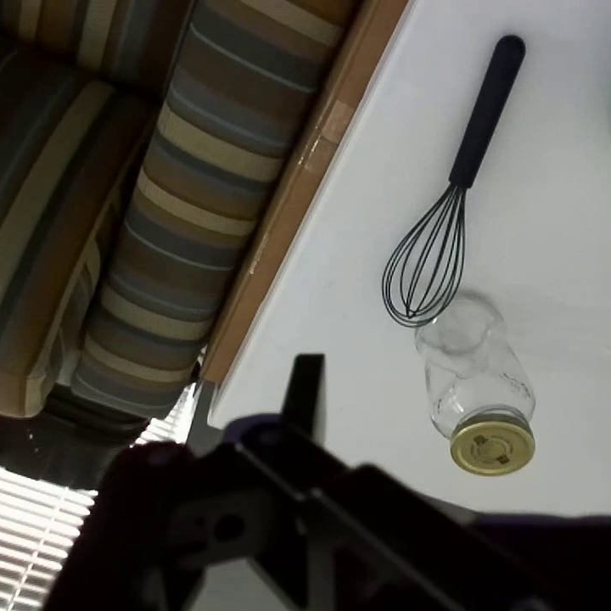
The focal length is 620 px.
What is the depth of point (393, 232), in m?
0.586
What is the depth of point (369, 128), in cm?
52.9
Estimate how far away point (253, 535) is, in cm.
11.5
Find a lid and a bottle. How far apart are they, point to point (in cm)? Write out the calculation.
Lid: at (490, 438), depth ≈ 48.3 cm
Bottle: at (475, 378), depth ≈ 50.3 cm
Gap in the image plane ≈ 4.5 cm
Depth gap = 50.3 − 48.3 = 2.0 cm
Total distance = √(gap in the image plane² + depth gap²) = √(4.5² + 2.0²) = 4.9 cm
